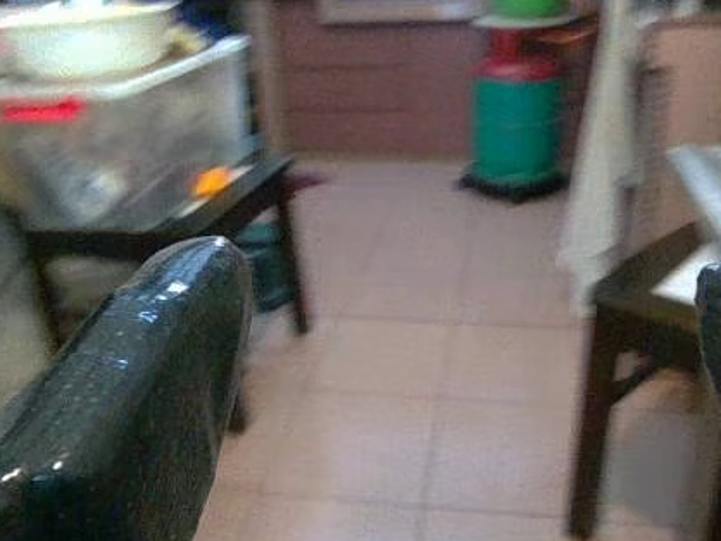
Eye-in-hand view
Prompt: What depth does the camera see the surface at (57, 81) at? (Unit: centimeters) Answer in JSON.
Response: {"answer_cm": 104.4}

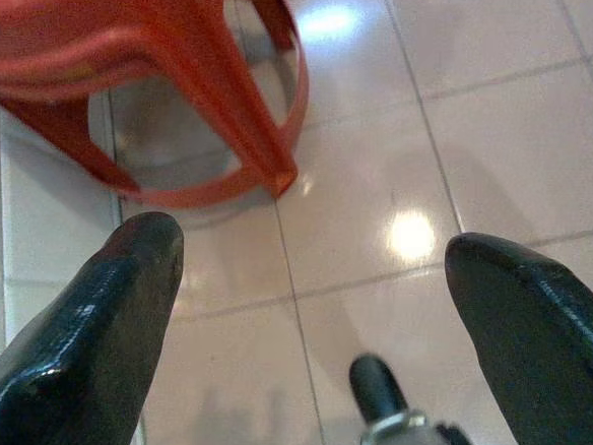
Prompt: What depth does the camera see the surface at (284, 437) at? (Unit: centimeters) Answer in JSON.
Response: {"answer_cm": 65.5}

